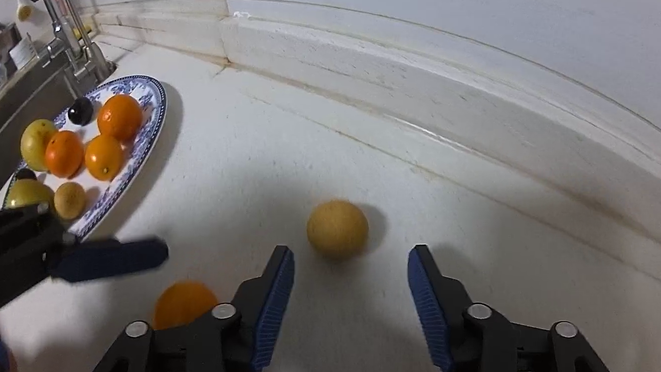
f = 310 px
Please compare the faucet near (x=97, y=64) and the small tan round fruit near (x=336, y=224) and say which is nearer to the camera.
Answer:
the small tan round fruit
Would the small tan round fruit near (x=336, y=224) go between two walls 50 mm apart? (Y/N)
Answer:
Y
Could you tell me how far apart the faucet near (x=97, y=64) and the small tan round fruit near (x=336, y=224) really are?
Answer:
39.9 cm
